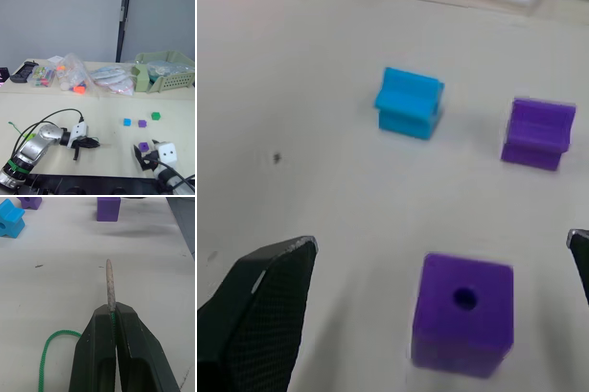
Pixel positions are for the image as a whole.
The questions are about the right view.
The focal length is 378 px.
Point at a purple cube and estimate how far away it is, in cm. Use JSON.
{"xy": [464, 313], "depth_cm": 10.8}
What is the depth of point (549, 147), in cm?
18.1
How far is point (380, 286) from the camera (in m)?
0.143
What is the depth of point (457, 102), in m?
0.231
